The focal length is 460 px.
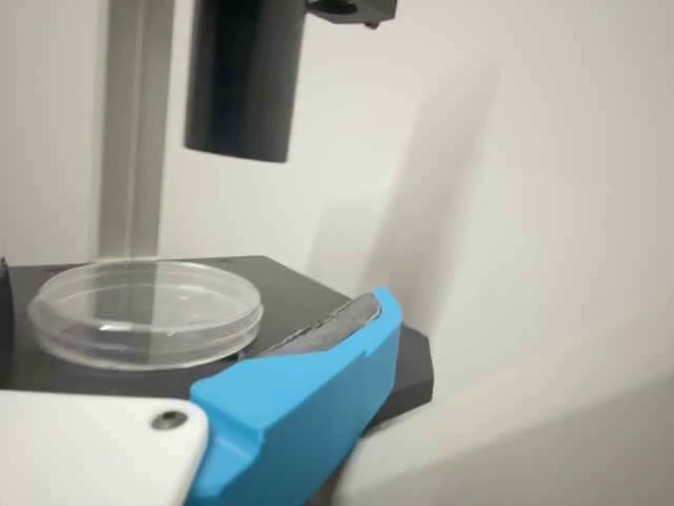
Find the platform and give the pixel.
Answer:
(300, 290)

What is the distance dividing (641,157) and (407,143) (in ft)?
0.54

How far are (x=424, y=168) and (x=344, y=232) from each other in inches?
4.11

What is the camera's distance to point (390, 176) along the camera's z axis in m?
0.39

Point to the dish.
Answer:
[145,310]

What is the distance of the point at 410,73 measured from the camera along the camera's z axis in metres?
0.36

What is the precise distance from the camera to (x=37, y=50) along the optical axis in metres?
0.70

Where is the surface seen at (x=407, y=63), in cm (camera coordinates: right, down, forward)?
(5.5, -14.9, 36.5)

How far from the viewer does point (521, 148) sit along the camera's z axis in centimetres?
31.4

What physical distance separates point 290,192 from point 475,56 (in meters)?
0.23

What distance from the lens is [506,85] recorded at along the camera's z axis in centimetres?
31.5

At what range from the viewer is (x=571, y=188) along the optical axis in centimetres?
29.7

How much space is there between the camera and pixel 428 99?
357 mm

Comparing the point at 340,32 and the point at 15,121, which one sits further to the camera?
the point at 15,121

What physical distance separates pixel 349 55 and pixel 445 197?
158 mm

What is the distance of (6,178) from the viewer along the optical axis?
0.75 metres

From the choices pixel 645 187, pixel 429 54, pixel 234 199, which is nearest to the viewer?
pixel 645 187

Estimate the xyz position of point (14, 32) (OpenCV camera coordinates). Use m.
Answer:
(-0.477, -0.324, 0.682)

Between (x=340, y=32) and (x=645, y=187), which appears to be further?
(x=340, y=32)

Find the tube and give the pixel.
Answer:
(237,79)
